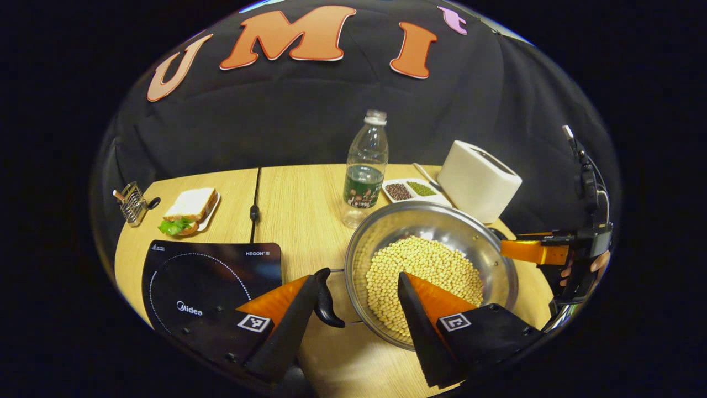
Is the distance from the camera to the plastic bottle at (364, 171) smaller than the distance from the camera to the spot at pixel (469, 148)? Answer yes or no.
yes
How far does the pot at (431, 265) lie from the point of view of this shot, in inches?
approx. 10.0 inches
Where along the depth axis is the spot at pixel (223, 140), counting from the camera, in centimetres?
approx. 42.7 centimetres
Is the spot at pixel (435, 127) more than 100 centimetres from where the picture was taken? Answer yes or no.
no
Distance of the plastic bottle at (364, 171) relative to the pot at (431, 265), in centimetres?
approx. 20.3 centimetres
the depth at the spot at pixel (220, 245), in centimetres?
approx. 19.9 centimetres
